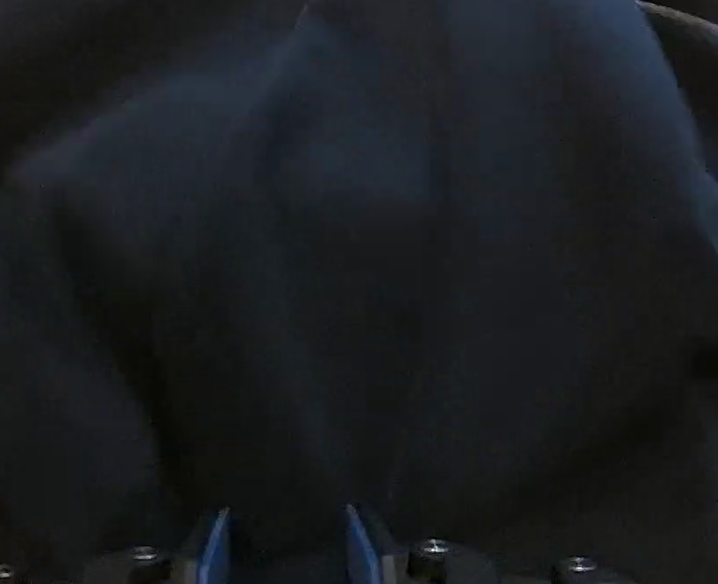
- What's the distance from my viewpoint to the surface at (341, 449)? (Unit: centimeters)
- 15.9 centimeters
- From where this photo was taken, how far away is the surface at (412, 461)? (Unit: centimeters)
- 16.0 centimeters
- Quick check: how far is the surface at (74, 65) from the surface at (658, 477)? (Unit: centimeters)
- 22.3 centimeters
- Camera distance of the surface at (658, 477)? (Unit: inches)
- 6.2 inches
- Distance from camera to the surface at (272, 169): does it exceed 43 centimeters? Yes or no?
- no
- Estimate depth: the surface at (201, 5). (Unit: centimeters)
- 21.7 centimeters
